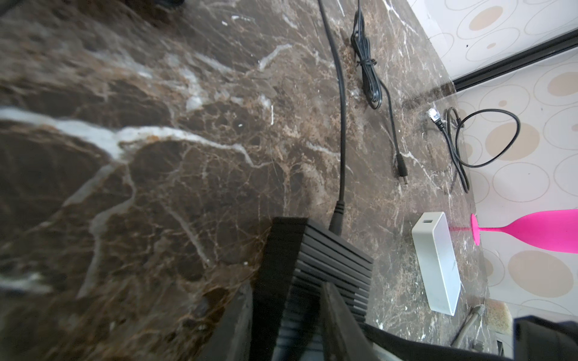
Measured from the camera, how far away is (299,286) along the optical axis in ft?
0.29

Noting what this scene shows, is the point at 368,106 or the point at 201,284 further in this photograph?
the point at 368,106

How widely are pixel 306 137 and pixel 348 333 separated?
111 mm

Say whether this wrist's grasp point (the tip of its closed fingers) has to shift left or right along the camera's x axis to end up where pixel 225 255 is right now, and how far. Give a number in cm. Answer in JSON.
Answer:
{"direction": "left", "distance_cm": 2.9}

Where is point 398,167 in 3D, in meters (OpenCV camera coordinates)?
(0.137, -0.015, 0.247)

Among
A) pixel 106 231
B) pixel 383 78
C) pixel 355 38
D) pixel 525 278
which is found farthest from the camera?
pixel 525 278

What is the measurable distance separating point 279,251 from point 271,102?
8.5cm

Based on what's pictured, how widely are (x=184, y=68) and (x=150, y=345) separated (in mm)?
110

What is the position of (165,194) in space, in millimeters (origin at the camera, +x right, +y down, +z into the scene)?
(-50, 5, 85)

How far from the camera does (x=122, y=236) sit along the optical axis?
0.07 m

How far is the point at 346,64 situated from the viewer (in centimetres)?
20.1

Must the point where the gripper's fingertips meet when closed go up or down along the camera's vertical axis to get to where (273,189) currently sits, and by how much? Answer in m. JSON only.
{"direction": "up", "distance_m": 0.046}

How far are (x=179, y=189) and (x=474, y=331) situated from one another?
562 mm

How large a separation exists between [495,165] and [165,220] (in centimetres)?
85.0

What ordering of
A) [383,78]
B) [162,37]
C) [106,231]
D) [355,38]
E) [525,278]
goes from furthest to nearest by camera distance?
[525,278], [383,78], [355,38], [162,37], [106,231]

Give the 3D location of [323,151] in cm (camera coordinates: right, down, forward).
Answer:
(2.9, -2.1, 15.8)

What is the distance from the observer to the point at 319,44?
175 millimetres

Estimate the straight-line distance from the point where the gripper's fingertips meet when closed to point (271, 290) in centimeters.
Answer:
0.8

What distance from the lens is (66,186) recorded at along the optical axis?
67mm

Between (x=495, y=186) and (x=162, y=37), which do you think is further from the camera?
(x=495, y=186)

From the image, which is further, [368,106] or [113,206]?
[368,106]

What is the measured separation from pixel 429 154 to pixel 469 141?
1.542 ft

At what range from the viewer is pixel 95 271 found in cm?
6.8

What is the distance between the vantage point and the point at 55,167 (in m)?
0.07

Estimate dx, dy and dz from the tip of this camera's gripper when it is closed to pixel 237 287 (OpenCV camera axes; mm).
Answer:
(-23, -2, 5)

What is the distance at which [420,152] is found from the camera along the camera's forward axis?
31.5cm

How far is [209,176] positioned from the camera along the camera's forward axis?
97 millimetres
